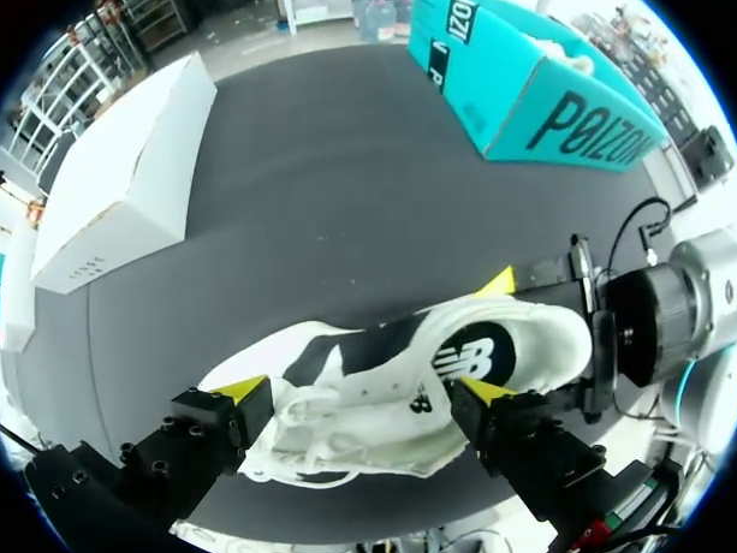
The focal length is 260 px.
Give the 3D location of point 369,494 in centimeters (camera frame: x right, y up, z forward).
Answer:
(0.2, -20.6, 17.5)

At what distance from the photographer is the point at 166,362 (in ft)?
0.644

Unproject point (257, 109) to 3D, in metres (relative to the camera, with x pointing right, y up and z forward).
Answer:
(-0.150, 0.230, 0.269)

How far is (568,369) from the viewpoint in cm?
11.0

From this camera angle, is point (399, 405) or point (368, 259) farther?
point (368, 259)

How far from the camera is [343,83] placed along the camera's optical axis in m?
0.280

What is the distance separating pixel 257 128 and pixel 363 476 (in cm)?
40.4

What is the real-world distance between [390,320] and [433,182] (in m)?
0.146

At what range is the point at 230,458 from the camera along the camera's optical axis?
59 mm

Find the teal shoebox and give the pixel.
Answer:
(545, 90)

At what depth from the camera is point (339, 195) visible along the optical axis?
0.780 feet

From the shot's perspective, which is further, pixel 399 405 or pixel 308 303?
pixel 308 303

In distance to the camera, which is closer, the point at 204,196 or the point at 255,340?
the point at 255,340

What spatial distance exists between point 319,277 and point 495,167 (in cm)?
23.4

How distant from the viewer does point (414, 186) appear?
242 mm

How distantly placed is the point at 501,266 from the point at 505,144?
5.36 inches

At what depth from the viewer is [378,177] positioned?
0.798ft

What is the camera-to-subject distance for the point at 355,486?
17.7cm
